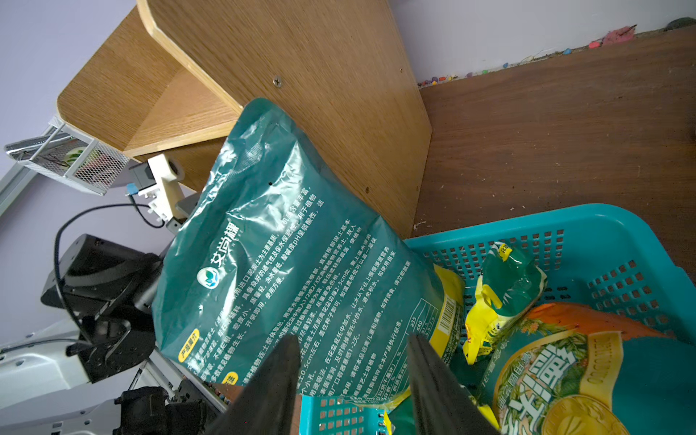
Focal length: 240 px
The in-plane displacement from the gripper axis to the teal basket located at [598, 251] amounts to 25 centimeters right and 6 centimeters down.
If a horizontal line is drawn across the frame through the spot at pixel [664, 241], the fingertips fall below it.
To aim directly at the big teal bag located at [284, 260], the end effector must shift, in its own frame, down.
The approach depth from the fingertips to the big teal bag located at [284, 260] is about 9 centimeters.
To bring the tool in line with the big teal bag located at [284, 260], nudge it left.
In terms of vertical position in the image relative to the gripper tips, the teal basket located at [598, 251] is further up.
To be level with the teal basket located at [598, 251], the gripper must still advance 14 centimeters.
